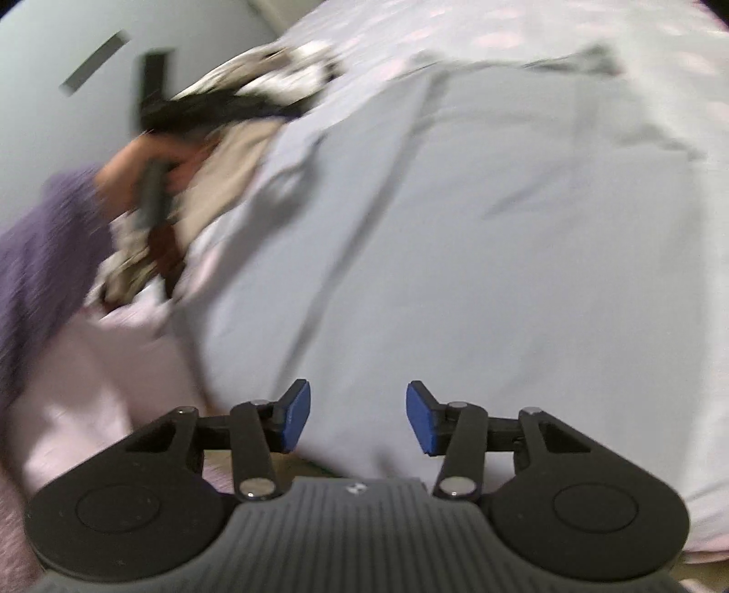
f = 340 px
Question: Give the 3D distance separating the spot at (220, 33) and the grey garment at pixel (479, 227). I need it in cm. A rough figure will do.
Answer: 206 cm

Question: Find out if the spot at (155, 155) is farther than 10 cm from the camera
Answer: Yes

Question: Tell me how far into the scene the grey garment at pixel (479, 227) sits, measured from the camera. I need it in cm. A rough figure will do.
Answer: 25 cm

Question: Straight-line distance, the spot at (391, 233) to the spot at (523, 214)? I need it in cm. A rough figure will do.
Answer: 11 cm

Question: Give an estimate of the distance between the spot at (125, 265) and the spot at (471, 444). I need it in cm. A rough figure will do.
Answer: 52 cm

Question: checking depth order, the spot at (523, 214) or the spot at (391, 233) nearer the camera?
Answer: The spot at (523, 214)

